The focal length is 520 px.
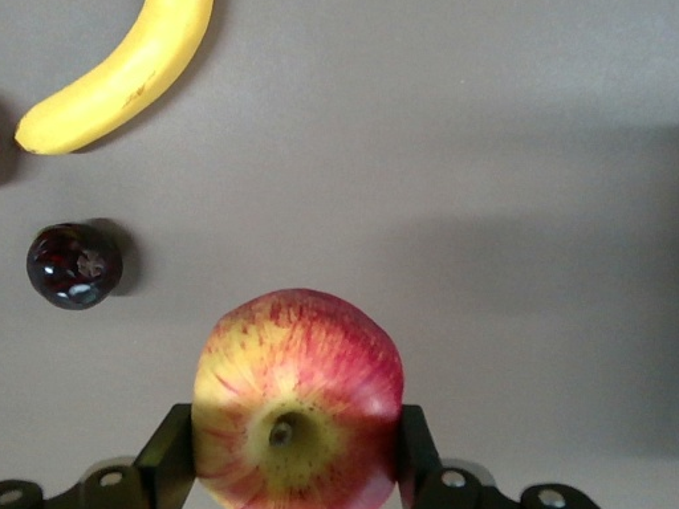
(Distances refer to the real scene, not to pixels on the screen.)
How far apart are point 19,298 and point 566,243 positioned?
16.60 inches

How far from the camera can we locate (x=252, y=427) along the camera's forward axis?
140mm

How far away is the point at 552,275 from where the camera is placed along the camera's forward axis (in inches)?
14.74

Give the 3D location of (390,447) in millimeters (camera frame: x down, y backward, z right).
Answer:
(55, -147, 15)

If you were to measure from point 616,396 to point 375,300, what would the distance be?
20.2 cm

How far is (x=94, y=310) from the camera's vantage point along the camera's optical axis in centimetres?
40.2

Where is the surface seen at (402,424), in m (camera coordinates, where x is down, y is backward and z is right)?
(0.048, -0.145, 0.018)

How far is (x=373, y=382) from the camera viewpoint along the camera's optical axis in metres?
0.145

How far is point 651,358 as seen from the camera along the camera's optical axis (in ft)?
1.277

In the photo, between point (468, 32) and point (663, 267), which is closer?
point (468, 32)

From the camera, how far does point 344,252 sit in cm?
37.8

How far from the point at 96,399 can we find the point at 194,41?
30.0 centimetres

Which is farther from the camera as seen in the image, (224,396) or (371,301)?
(371,301)

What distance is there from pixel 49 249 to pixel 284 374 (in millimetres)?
268

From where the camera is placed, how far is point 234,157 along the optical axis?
0.362 meters

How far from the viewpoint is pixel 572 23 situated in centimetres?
32.7

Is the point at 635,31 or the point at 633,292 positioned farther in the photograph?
the point at 633,292

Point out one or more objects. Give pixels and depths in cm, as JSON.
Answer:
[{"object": "apple", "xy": [296, 411], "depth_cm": 14.3}]
